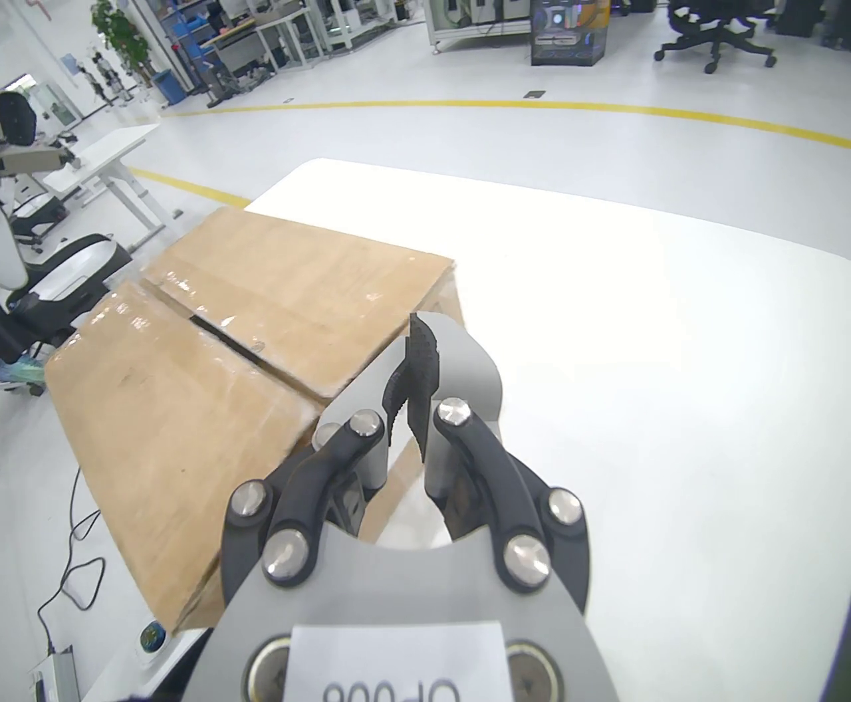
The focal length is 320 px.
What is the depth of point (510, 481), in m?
0.070
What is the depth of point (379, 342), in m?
0.180
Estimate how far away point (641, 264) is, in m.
0.352
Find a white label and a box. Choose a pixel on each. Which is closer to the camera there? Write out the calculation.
White label: pixel (441, 661), depth ≈ 4.6 cm
Box: pixel (205, 369), depth ≈ 20.5 cm
Compare the depths: 4.6 < 20.5
Closer to the camera: white label
